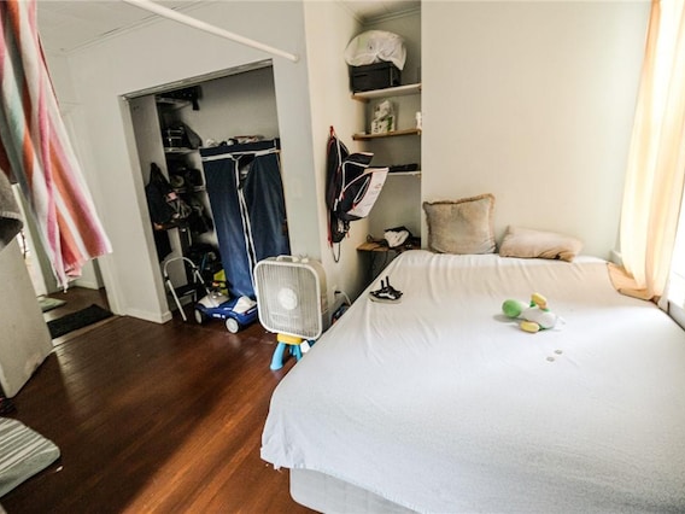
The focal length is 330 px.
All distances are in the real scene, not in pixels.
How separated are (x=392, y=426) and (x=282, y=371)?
4.70 ft

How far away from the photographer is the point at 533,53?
236 cm

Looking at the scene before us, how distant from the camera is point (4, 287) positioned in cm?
216

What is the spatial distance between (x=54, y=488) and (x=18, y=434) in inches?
20.3

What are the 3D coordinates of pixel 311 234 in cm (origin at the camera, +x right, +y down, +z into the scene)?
(-23, -16, 239)

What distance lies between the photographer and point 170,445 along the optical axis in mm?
1682

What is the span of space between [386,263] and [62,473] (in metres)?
2.71

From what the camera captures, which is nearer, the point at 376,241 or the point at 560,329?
the point at 560,329

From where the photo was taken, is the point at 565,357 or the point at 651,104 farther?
the point at 651,104

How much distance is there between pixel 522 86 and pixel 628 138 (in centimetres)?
74

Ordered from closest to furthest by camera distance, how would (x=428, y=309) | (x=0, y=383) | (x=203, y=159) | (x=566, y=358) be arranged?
(x=566, y=358), (x=428, y=309), (x=0, y=383), (x=203, y=159)

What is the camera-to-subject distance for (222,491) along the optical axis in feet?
4.70

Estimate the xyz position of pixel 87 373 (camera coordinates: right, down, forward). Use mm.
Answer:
(-1852, 843, 2327)

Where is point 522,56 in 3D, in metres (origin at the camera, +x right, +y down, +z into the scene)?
(1.24, -1.39, 2.38)

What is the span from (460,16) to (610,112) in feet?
3.95

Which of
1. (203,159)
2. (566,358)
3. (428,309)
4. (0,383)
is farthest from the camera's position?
(203,159)

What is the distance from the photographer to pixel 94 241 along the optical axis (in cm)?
86

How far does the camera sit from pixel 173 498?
1408 mm

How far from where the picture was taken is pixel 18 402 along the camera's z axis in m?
2.03

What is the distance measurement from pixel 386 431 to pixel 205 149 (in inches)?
106

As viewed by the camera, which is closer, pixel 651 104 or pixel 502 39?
pixel 651 104

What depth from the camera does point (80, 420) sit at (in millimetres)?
1878

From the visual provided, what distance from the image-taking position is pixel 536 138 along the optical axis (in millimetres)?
2455
